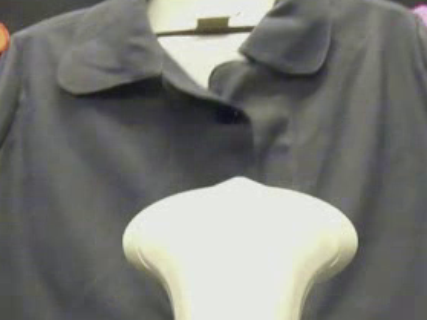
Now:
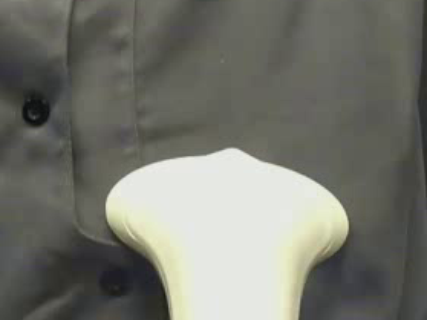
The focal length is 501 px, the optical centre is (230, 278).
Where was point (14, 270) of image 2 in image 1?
out of view
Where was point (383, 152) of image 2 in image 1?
out of view
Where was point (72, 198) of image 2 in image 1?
out of view
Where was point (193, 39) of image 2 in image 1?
[347, 282]
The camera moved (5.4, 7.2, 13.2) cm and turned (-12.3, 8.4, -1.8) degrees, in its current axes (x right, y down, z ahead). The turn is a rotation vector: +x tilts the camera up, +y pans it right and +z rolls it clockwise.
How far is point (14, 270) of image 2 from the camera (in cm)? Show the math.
Same point in image 1: out of view, so can't triangulate
Depth ≈ 23.7 cm
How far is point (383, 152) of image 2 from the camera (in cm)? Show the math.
Same point in image 1: out of view, so can't triangulate
Depth ≈ 24.2 cm
